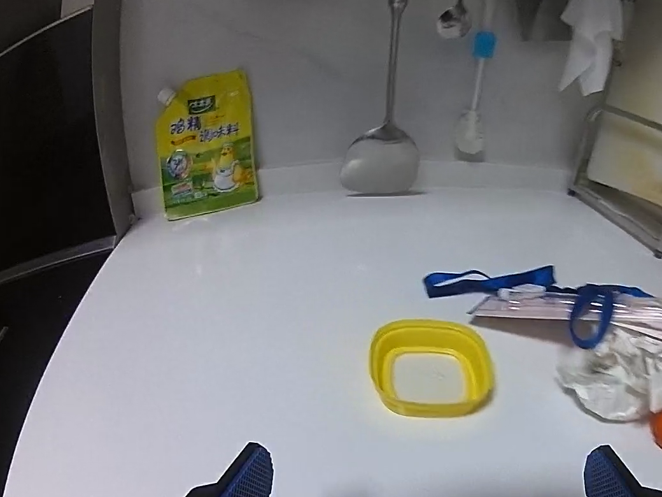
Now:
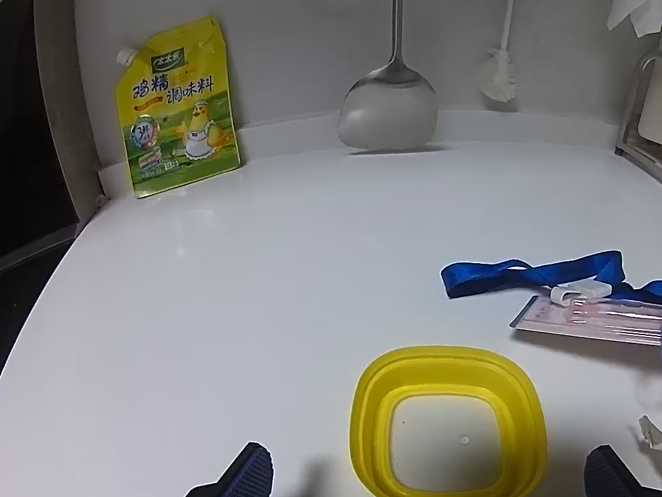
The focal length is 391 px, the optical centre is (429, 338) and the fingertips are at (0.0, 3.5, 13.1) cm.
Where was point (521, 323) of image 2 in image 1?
[476, 311]
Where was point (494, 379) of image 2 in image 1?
[460, 342]
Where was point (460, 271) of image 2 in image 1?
[436, 278]
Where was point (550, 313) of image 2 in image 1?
[498, 305]
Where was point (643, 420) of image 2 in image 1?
[558, 367]
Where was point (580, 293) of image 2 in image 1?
[521, 292]
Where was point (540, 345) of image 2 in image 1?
[491, 327]
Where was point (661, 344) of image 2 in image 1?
[570, 317]
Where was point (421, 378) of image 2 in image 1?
[411, 341]
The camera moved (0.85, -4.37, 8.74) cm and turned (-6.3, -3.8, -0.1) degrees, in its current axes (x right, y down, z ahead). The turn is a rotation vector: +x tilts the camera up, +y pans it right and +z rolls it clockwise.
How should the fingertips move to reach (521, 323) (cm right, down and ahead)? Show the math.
Match in image 1: (476, 311)
Lens distortion: small
Corrected for the turn = (476, 311) rotated by (6.3, 3.8, 0.1) degrees = (504, 267)
Disparity in y = 267 - 323 = -56 px
Pixels from centre = 267 - 338 = -71 px
Depth = (focal length * move down - pixels from centre * move ahead) / disparity = (391 * (-4.37) - (-71) * 8.74) / (-56) = (-1708.67 - (-620.54)) / (-56) = -1088.13 / (-56) = 19.4 cm
Right of the camera = (x - centre x) * depth / focal length = (521 - 429) * 19.4 / 391 = 4.6 cm
Down from the camera = (y - centre y) * depth / focal length = (323 - 338) * 19.4 / 391 = -0.7 cm
From the fingertips = (right, down, depth) - fingertips = (4.6, -0.7, 19.4) - (0.0, 3.5, 13.1) = (4.6, -4.2, 6.3) cm
Between the fingers? no
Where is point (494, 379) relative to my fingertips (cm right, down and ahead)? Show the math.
Match in image 1: (460, 342)
Lens distortion: small
Corrected for the turn = (460, 342) rotated by (6.3, 3.8, 0.1) degrees = (487, 299)
Disparity in y = 299 - 379 = -80 px
Pixels from centre = 299 - 338 = -39 px
Depth = (focal length * move down - pixels from centre * move ahead) / disparity = (391 * (-4.37) - (-39) * 8.74) / (-80) = (-1708.67 - (-340.86)) / (-80) = -1367.81 / (-80) = 17.1 cm
Right of the camera = (x - centre x) * depth / focal length = (494 - 429) * 17.1 / 391 = 2.8 cm
Down from the camera = (y - centre y) * depth / focal length = (379 - 338) * 17.1 / 391 = 1.8 cm
From the fingertips = (right, down, depth) - fingertips = (2.8, 1.8, 17.1) - (0.0, 3.5, 13.1) = (2.8, -1.7, 4.0) cm
Between the fingers? no
